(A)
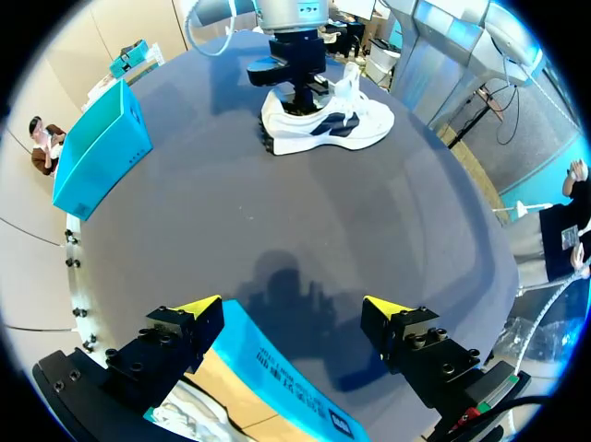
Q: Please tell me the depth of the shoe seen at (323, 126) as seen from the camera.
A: about 12.7 in
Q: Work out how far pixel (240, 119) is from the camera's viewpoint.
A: about 15.3 in
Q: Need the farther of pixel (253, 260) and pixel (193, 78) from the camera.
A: pixel (193, 78)
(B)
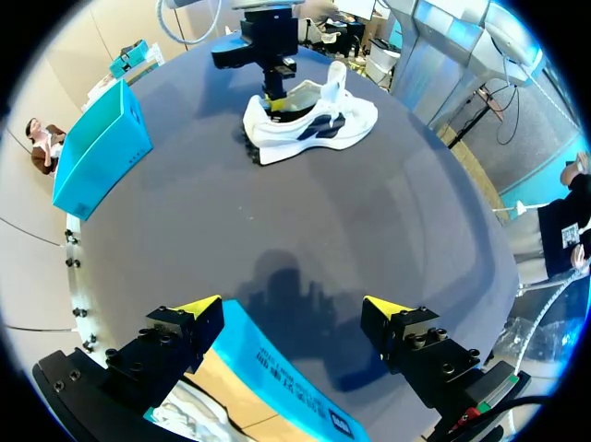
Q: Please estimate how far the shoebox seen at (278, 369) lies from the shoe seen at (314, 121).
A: about 15.5 in
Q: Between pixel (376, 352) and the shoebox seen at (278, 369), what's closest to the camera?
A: the shoebox seen at (278, 369)
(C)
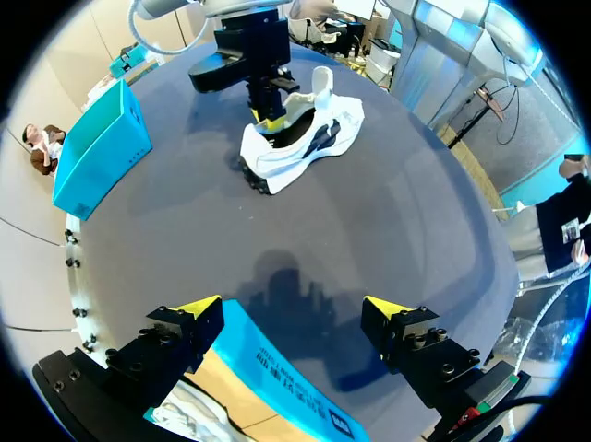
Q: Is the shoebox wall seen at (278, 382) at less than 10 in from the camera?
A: yes
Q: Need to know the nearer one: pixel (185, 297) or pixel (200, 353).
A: pixel (200, 353)
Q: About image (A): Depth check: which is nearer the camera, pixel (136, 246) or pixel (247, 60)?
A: pixel (136, 246)
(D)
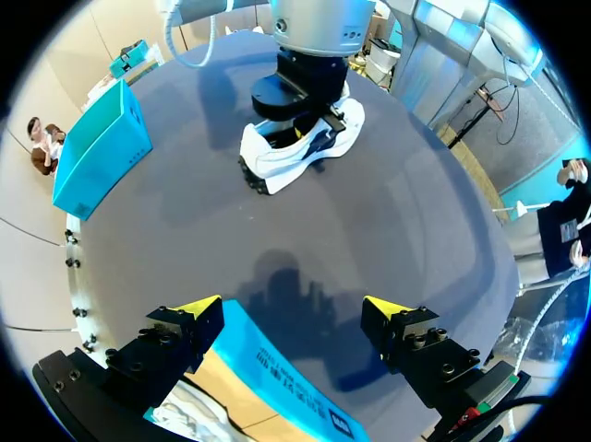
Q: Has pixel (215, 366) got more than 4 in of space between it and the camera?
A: yes
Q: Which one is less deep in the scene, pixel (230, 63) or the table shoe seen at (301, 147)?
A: the table shoe seen at (301, 147)
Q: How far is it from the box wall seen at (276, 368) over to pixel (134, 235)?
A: about 14.3 in
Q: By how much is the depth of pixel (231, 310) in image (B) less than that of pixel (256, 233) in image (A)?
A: 2.7 in
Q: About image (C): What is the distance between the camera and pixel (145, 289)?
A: about 10.9 in
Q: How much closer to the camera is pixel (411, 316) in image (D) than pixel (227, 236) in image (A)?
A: 9.6 in
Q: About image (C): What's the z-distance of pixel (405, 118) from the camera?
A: about 16.3 in
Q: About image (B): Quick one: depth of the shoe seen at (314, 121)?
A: about 12.3 in
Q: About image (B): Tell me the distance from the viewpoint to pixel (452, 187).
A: about 14.2 in
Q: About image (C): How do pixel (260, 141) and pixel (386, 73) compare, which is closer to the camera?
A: pixel (260, 141)
